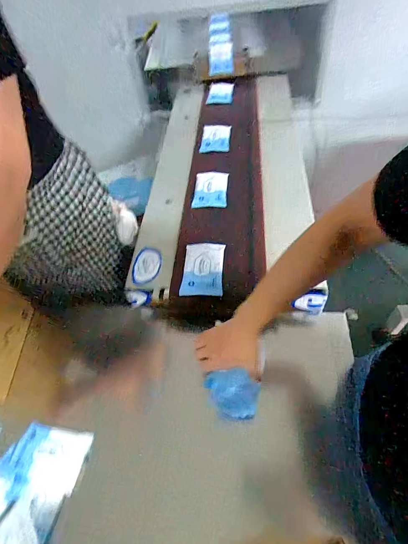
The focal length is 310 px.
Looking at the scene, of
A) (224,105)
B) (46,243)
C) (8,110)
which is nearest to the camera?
(8,110)

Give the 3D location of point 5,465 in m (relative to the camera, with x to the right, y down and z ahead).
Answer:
(-0.362, 0.353, 0.563)

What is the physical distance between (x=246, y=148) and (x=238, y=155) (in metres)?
0.047

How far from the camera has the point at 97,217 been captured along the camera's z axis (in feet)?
2.376

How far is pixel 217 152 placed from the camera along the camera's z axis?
1.057 m

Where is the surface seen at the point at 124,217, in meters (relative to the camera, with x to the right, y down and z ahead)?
(-0.206, -0.142, 0.805)

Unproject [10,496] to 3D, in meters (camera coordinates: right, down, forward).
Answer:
(-0.332, 0.386, 0.530)

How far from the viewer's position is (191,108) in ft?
4.331

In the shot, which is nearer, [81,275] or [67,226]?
[67,226]

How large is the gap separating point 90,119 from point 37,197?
90.4 centimetres

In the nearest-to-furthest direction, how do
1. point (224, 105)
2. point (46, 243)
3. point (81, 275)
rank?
point (46, 243) < point (81, 275) < point (224, 105)

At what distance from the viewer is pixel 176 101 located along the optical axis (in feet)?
4.420

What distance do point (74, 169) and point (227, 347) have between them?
1.641ft

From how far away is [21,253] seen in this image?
657mm

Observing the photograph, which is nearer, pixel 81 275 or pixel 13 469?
pixel 13 469

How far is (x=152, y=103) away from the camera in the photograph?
1.625m

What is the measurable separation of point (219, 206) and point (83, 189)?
1.102 feet

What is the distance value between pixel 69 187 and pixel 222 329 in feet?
1.437

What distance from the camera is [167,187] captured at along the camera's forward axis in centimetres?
120.5

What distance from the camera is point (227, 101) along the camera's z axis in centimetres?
133.6

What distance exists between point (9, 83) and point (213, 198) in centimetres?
50.6

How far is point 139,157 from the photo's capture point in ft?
4.882

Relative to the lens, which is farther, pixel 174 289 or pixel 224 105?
pixel 224 105
